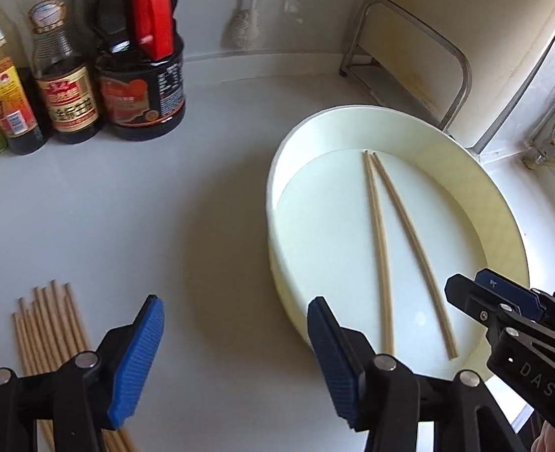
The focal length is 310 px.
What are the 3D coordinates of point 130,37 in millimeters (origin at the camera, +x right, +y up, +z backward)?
(-133, 181, -226)

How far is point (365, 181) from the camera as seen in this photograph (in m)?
0.321

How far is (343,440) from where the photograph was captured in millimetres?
208

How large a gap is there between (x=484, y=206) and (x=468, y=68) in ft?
0.540

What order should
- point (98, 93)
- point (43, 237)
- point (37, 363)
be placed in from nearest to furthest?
1. point (37, 363)
2. point (43, 237)
3. point (98, 93)

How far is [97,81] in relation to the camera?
27.0cm

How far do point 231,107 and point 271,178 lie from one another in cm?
20.8

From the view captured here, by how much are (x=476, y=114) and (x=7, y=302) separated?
552mm

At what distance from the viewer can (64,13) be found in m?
0.179

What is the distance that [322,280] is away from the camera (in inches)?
9.93

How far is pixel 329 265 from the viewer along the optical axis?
26.1 cm

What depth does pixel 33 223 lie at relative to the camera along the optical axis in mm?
243

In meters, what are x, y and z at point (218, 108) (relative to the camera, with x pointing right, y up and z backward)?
(-0.075, 0.156, -0.378)

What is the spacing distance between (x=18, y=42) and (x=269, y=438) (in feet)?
1.463

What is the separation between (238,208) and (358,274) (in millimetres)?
132

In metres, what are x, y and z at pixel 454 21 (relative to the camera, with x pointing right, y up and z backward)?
(0.232, 0.248, -0.270)

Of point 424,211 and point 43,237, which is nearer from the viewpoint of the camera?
point 43,237

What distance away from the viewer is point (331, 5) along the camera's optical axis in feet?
1.219

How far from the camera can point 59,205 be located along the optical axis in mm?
260

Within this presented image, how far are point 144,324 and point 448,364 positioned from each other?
26.8 centimetres

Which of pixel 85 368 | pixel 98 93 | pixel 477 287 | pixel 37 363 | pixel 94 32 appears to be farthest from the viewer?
pixel 98 93

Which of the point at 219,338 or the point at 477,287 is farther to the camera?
the point at 219,338

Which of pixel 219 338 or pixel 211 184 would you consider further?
pixel 211 184
